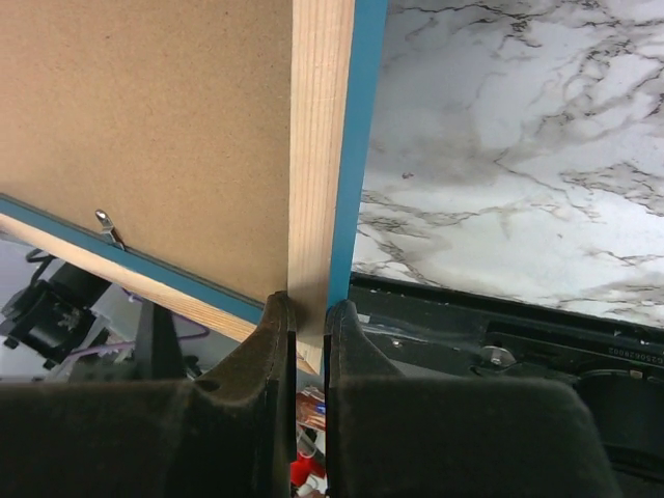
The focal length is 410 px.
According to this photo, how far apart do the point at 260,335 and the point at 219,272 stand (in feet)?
0.23

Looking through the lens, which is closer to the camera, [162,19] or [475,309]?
[162,19]

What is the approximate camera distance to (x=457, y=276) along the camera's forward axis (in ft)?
0.95

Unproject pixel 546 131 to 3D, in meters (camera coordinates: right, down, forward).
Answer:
(0.097, -0.055, 0.185)

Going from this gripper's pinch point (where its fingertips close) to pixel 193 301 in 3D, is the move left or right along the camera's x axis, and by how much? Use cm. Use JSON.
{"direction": "left", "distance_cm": 5.2}

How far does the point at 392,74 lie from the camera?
19.3 cm

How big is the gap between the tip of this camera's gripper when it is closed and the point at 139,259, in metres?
0.09

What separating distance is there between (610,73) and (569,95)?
0.02 m

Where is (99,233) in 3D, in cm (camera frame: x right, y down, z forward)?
(-11.0, -0.8, 18.8)

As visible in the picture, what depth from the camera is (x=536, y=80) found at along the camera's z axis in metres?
0.17

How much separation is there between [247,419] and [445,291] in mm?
287

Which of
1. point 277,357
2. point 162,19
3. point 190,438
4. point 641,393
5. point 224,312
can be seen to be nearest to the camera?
point 190,438

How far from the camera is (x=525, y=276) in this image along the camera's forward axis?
10.40 inches

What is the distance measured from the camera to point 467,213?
0.24 metres

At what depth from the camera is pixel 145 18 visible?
114 millimetres

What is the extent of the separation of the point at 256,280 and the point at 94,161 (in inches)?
3.20

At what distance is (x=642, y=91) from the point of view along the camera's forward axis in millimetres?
158

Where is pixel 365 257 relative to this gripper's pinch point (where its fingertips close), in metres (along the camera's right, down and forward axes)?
(0.030, -0.015, 0.169)

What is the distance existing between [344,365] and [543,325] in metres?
0.27

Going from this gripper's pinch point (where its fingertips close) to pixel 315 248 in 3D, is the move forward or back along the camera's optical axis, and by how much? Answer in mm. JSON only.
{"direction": "back", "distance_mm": 35}

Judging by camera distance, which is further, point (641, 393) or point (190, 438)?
point (641, 393)

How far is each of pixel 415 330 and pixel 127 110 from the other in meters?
0.30

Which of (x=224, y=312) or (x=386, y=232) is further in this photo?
(x=386, y=232)

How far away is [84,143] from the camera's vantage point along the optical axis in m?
0.16

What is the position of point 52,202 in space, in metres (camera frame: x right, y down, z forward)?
(-0.137, -0.023, 0.195)

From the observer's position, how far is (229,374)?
0.257ft

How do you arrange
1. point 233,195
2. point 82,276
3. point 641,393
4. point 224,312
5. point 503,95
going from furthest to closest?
point 82,276 > point 641,393 > point 503,95 > point 224,312 > point 233,195
